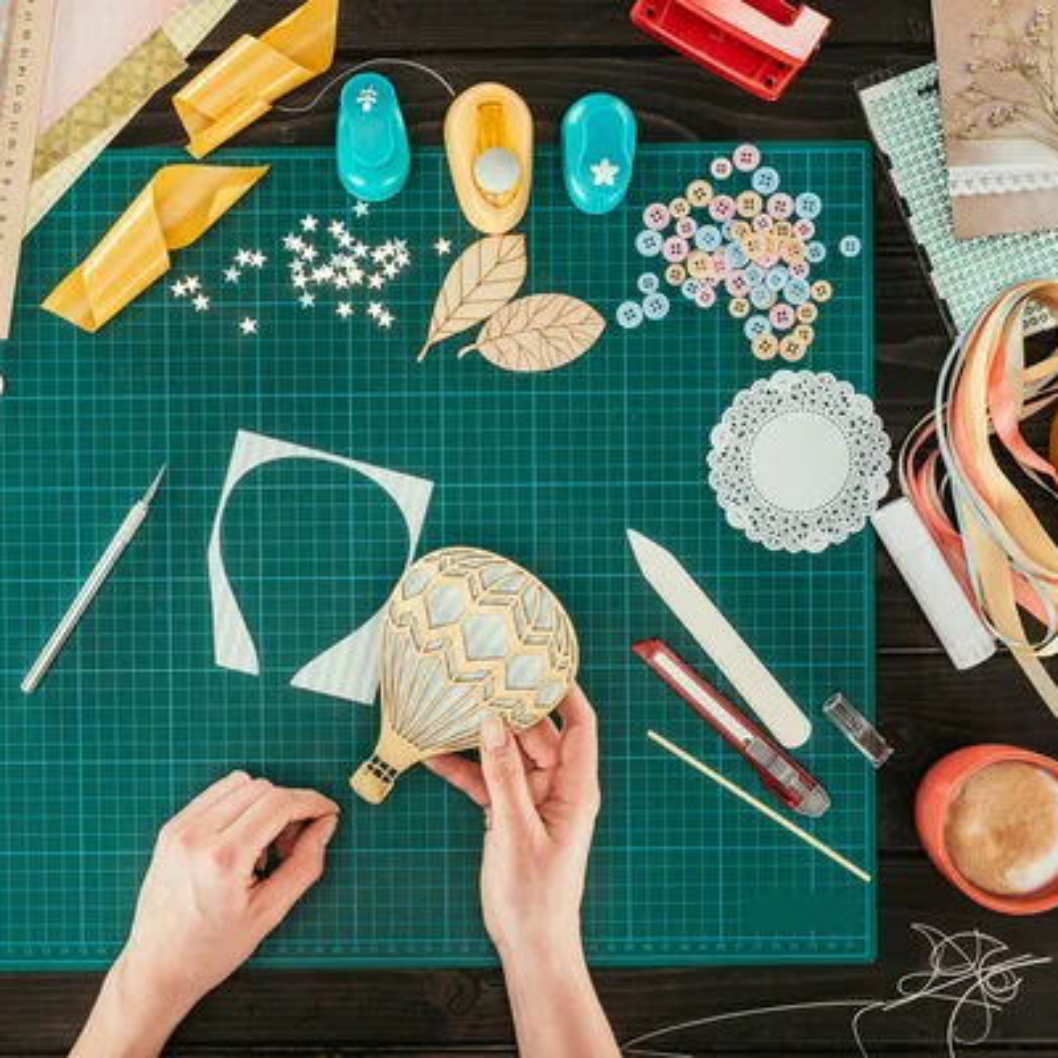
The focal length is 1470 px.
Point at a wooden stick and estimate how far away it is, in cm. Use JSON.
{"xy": [760, 808], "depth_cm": 81.0}
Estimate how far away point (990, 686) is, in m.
0.81
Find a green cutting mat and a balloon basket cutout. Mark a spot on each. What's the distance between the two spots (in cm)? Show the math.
Green cutting mat: at (302, 564), depth ≈ 81.3 cm
Balloon basket cutout: at (464, 659), depth ≈ 75.3 cm
Difference across the image ≈ 9.7 cm
Depth difference = 81.3 − 75.3 = 6.0 cm
Straight-line distance = √(difference across the image² + depth difference²) = √(9.7² + 6.0²) = 11.4 cm
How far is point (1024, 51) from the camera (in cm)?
78.4
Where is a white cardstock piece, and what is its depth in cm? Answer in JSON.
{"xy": [355, 646], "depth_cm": 81.1}
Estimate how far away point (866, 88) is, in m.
0.80
